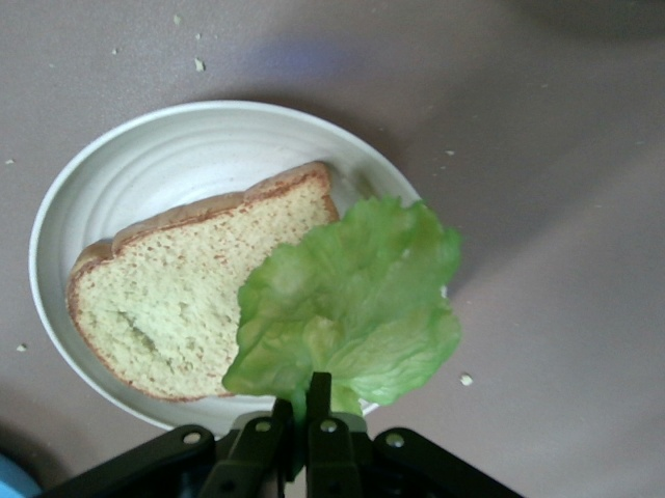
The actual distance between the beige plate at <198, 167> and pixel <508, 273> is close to 17.7 centimetres.
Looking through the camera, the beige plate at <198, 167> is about 18.2 centimetres away.
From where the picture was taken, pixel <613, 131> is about 19.7 centimetres away.
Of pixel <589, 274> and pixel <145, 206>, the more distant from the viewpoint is pixel <589, 274>.
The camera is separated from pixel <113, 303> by 20.0 centimetres.
